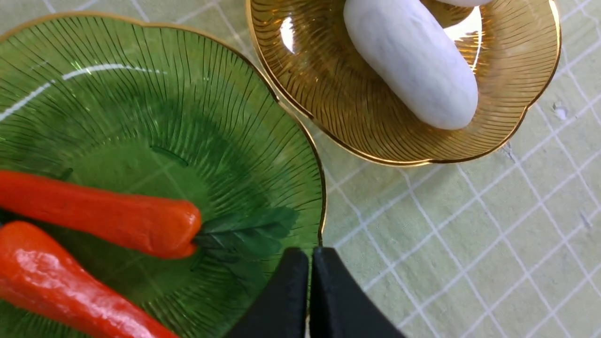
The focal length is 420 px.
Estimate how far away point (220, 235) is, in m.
0.266
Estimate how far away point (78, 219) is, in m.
0.249
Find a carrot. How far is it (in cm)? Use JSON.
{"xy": [107, 216], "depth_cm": 25.0}
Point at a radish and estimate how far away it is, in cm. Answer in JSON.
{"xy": [413, 61], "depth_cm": 28.9}
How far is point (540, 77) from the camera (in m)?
0.329
